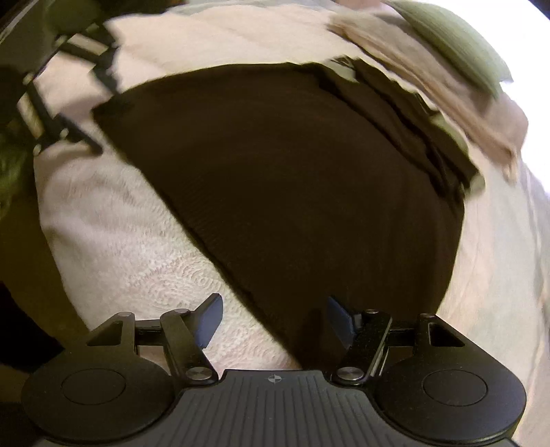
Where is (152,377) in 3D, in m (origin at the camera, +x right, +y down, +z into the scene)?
(-0.030, 0.036, 0.054)

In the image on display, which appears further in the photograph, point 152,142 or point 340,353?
point 152,142

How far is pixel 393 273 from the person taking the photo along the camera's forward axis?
0.176 meters

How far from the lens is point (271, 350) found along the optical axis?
145mm

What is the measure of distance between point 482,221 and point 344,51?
1.623ft

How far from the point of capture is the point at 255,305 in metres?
0.148

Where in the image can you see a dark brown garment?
[292,179]

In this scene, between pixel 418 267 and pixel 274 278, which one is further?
pixel 418 267

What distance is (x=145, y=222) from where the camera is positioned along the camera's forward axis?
0.553ft

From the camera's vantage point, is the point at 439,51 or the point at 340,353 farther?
the point at 439,51

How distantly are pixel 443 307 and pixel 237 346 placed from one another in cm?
19.5

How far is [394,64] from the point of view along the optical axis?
55.4 cm

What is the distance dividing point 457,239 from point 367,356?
0.272 metres

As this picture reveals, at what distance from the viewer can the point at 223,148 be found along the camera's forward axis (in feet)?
0.690

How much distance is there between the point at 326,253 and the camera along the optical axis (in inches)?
6.71

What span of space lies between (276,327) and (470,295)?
0.779 feet

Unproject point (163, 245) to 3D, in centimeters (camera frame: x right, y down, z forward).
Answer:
(-7.2, 0.7, 16.5)

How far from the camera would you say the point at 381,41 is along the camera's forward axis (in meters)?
0.547
